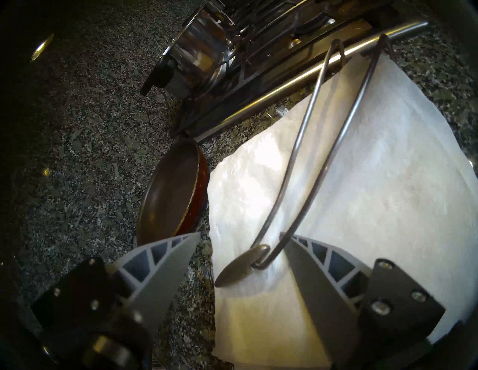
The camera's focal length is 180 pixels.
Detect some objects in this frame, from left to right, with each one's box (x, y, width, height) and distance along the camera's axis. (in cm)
brown frying pan: [136, 138, 73, 108]; 33.2 cm
stainless steel pot: [140, 1, 95, 97]; 28.5 cm
gas stove: [141, 0, 286, 142]; 31.2 cm
white parchment paper: [208, 56, 270, 311]; 7.6 cm

